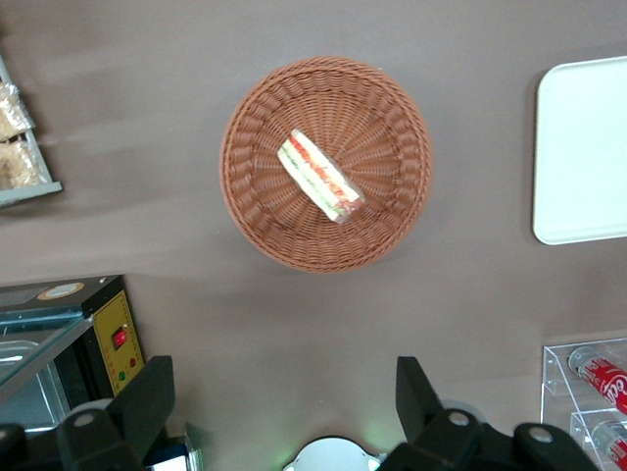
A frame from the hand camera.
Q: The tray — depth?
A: About 56.8 centimetres
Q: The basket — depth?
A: About 54.9 centimetres
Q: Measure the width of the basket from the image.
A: About 28.9 centimetres
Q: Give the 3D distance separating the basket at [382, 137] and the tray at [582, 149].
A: About 30.5 centimetres
